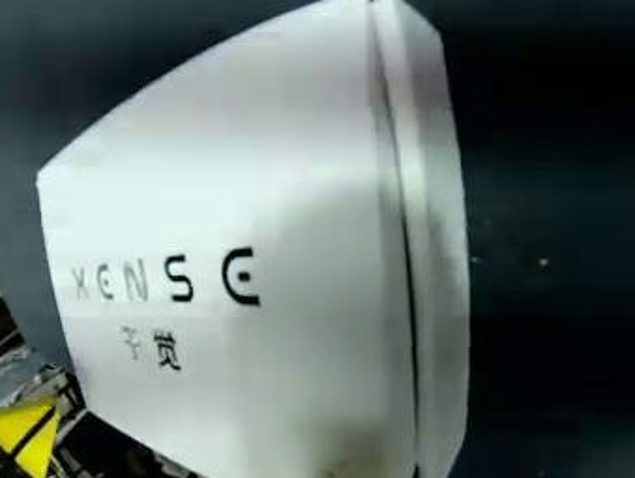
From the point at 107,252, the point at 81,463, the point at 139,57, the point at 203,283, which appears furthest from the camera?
the point at 81,463

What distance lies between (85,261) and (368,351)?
5.08 inches

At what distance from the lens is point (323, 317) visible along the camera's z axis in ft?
0.280

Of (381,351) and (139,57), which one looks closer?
(381,351)

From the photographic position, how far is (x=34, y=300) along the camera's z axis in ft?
1.251

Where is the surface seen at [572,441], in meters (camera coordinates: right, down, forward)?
(0.095, 0.066, 0.107)

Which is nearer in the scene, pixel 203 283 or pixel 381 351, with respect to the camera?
pixel 381 351

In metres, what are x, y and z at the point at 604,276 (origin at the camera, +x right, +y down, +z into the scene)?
(0.083, 0.005, 0.093)

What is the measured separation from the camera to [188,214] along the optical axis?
0.106 meters

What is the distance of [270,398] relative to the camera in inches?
3.80

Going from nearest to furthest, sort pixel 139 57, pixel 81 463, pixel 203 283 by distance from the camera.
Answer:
pixel 203 283 < pixel 139 57 < pixel 81 463

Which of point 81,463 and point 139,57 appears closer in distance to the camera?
point 139,57

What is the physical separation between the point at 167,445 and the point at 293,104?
0.132m

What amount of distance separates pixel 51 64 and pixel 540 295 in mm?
312

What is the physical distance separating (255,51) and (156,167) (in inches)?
1.84

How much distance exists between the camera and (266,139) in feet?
0.293

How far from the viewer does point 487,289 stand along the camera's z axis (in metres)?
0.116

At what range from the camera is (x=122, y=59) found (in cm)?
17.4

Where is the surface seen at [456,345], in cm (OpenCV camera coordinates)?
(4.1, 3.0, 10.6)

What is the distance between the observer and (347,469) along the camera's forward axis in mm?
86

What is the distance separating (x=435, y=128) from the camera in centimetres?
9.0

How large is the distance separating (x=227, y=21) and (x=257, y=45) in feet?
0.213

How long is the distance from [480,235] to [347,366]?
0.197ft
